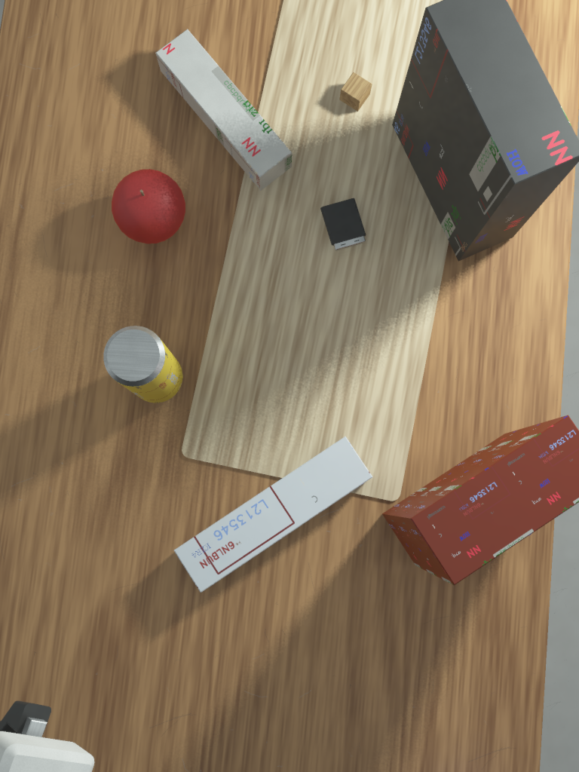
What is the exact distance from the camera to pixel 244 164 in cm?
85.8

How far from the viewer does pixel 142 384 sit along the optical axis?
2.365 ft

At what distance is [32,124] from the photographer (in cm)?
88.9

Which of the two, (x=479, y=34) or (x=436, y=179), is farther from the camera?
(x=436, y=179)

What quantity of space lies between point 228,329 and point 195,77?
25.7cm

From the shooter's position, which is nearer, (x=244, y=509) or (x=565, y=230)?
(x=244, y=509)

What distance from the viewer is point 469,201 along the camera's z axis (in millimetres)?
765

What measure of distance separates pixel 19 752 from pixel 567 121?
0.578m

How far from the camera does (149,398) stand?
807mm

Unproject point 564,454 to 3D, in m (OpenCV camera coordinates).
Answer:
(0.212, 0.053, 0.651)

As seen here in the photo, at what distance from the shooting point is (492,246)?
0.868 m

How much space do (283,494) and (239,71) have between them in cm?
45.1

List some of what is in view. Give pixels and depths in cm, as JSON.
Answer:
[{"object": "box", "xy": [224, 109], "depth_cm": 84.8}, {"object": "block", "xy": [355, 91], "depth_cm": 86.7}]

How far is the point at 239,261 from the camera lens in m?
0.867

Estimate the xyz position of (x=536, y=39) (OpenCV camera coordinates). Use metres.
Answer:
(0.265, -0.372, 0.904)

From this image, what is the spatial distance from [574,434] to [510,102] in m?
0.265

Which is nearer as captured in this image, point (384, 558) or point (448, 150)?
point (448, 150)

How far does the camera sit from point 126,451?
844 mm
